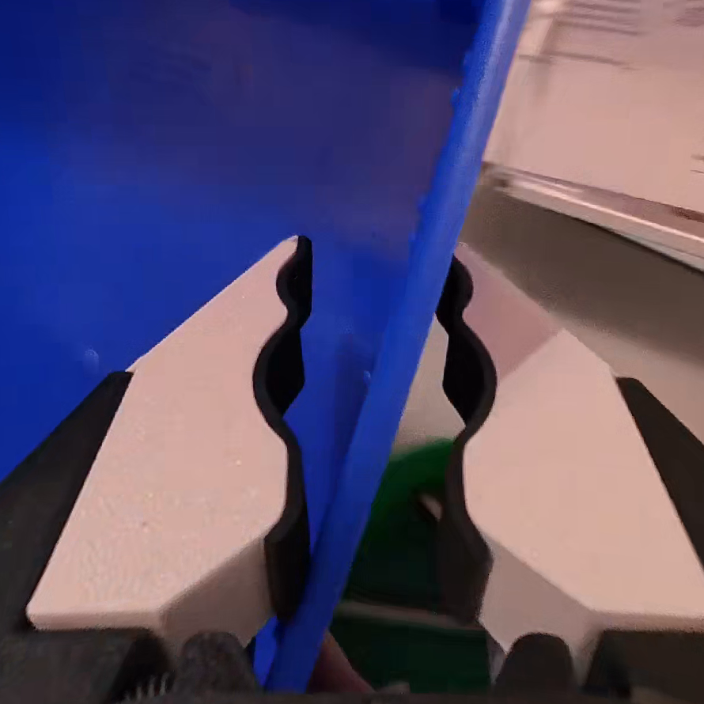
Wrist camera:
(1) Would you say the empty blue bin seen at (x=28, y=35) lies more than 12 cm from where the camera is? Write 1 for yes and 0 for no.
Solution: 1
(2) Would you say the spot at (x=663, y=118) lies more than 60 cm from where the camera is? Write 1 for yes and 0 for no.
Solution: 0
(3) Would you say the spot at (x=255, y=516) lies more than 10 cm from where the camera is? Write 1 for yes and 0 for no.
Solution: 0
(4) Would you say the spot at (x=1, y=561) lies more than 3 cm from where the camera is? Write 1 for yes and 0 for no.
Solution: 1
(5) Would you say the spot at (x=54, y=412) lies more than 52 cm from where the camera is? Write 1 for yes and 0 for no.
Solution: 0
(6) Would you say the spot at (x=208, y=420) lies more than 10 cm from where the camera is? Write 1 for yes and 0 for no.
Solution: 0
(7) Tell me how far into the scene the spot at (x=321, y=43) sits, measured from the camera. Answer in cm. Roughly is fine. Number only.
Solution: 18
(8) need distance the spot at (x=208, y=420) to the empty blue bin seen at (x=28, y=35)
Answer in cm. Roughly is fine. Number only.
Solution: 18
